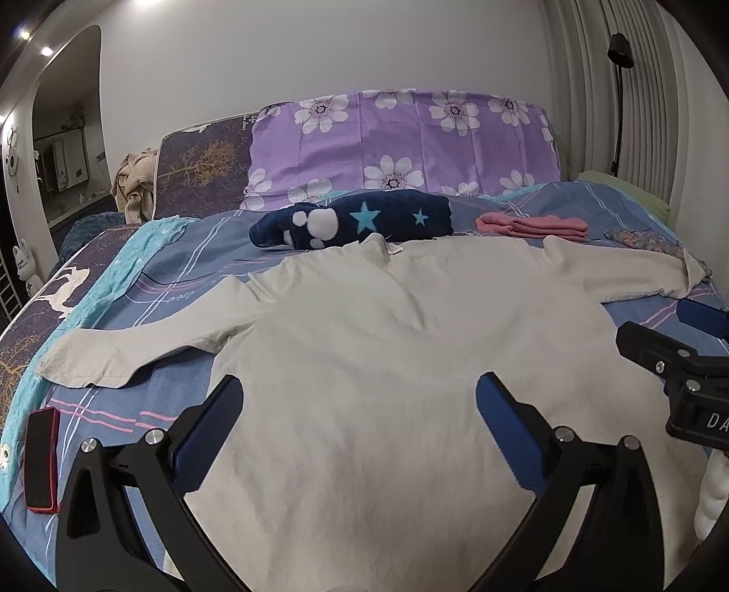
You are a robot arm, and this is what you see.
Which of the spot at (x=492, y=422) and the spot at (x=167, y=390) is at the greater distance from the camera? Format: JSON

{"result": "spot at (x=167, y=390)"}

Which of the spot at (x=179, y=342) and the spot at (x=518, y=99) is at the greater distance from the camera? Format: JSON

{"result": "spot at (x=518, y=99)"}

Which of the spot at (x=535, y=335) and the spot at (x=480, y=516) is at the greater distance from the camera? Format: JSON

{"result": "spot at (x=535, y=335)"}

